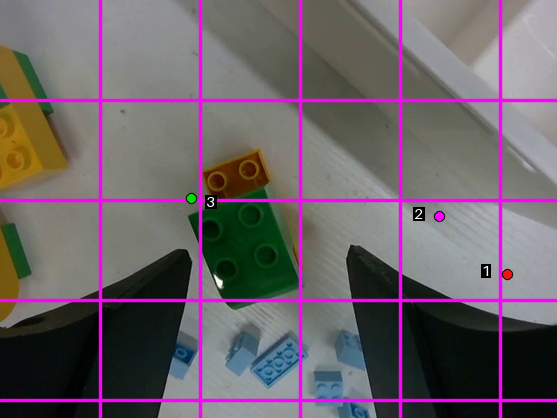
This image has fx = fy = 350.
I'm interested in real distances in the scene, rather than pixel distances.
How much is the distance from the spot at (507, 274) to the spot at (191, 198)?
about 179 mm

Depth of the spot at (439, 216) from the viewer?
about 184 mm

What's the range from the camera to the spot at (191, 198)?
about 186 mm

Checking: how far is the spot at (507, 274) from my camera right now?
about 188 mm

